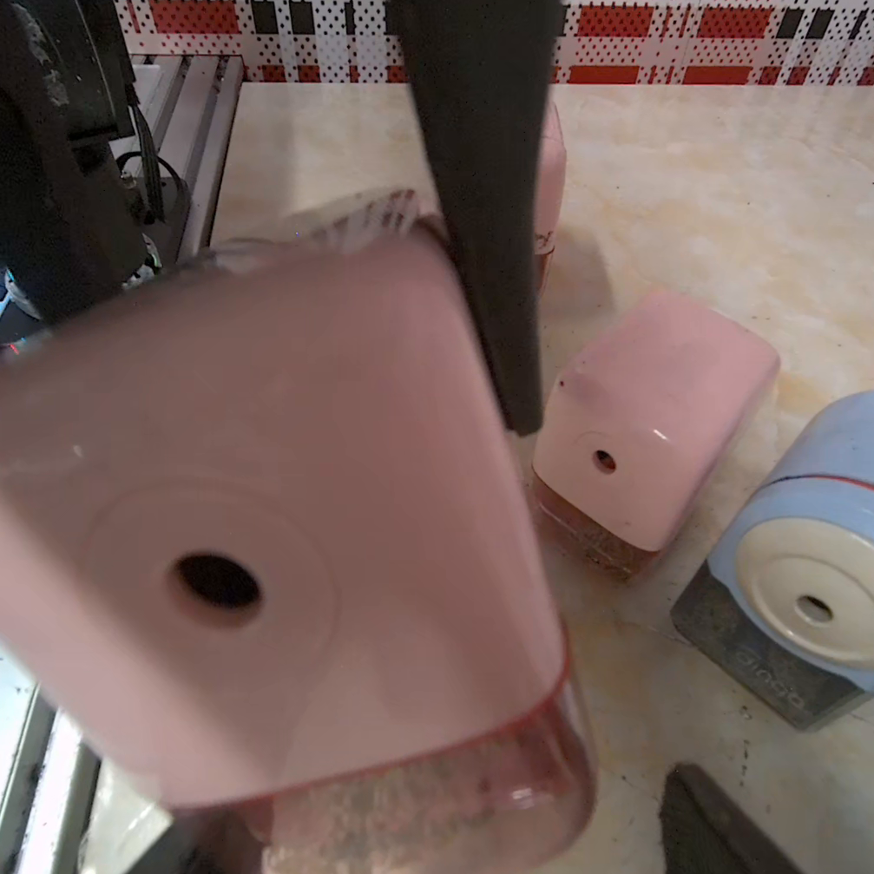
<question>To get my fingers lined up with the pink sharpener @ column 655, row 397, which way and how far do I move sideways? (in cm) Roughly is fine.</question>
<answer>right: 6 cm</answer>
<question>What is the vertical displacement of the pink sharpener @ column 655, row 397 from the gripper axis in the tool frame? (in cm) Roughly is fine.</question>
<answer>up: 3 cm</answer>
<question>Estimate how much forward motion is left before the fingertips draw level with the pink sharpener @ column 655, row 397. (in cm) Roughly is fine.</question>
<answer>11 cm</answer>
